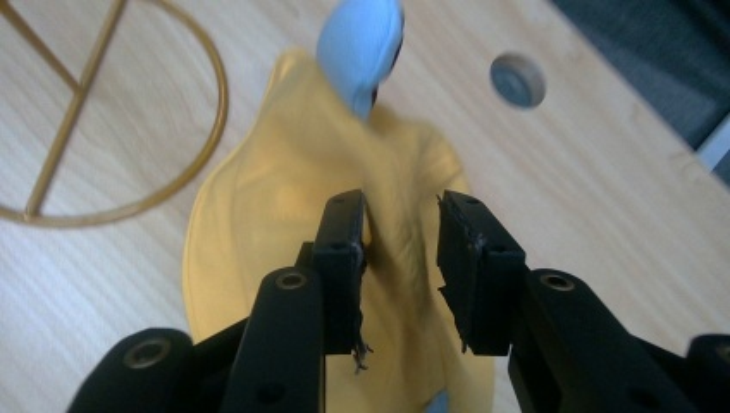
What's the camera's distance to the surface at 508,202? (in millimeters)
Roughly 268 millimeters
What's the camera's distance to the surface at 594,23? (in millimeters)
Roughly 1189 millimeters
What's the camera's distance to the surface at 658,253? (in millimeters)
Roughly 288 millimeters
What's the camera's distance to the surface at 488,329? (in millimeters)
Roughly 78 millimeters
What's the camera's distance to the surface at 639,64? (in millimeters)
Roughly 1194 millimeters
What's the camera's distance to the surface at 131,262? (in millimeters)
Roughly 206 millimeters
